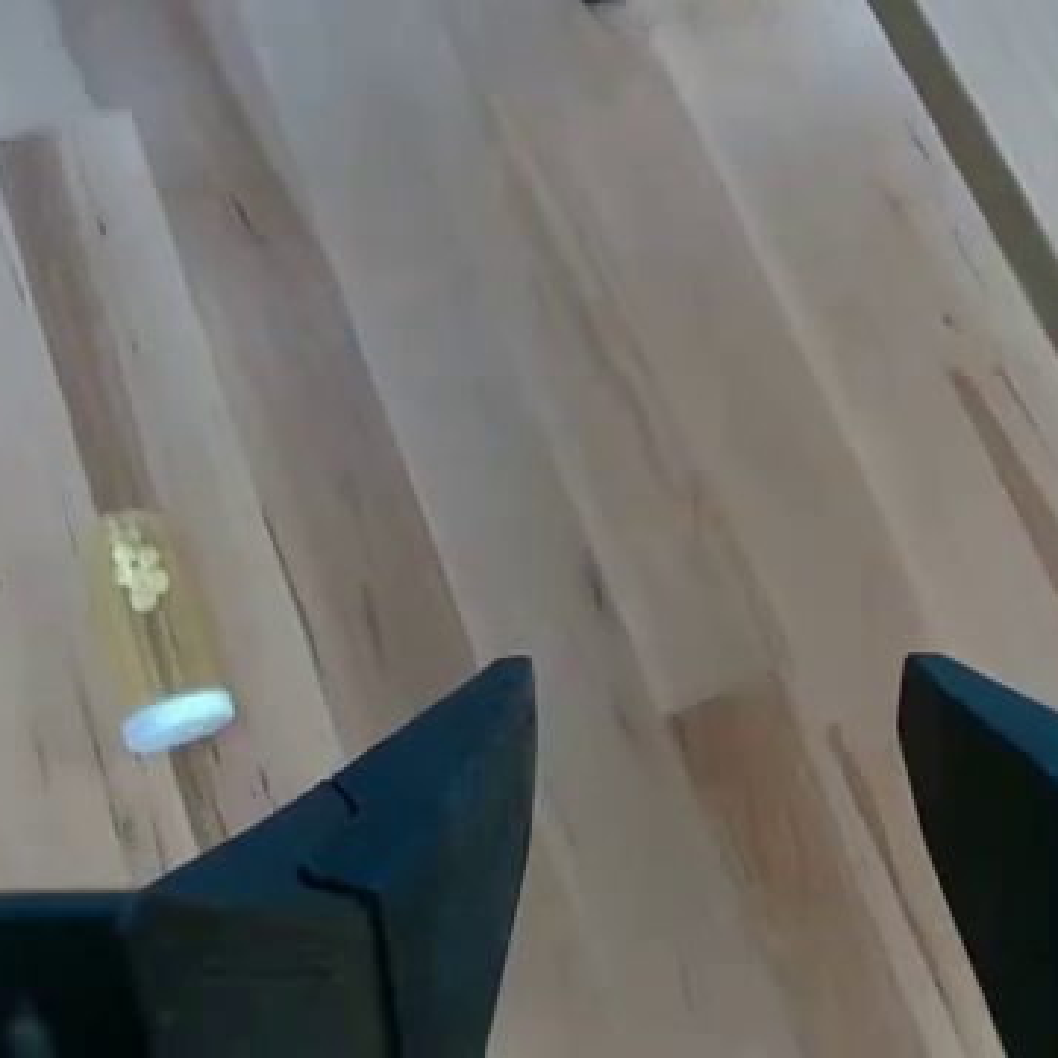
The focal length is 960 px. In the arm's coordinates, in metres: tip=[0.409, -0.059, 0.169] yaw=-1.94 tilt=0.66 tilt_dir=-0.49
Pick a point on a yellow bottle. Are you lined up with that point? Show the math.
Yellow bottle: at (151, 636)
Spot straight below the gripper: (626, 772)
Offset right in the image ~ -0.136 m
Offset up in the image ~ 0.036 m
Image right, in the arm's axes = (cos(yaw), sin(yaw)) = (cos(-1.94), sin(-1.94)) = (-0.361, -0.933)
Image up, in the arm's axes = (-sin(yaw), cos(yaw)) = (0.933, -0.361)
Move = offset right * image right + offset up * image up = -0.136 * (-0.361, -0.933) + 0.036 * (0.933, -0.361) = (0.083, 0.114) m
Target = tip + move = (0.409, -0.059) + (0.083, 0.114) = (0.492, 0.055) m
Distance to move = sqrt(0.083**2 + 0.114**2) = 0.141 m
Lined up (within 0.02 m)? 0.141 >= 0.02, so no
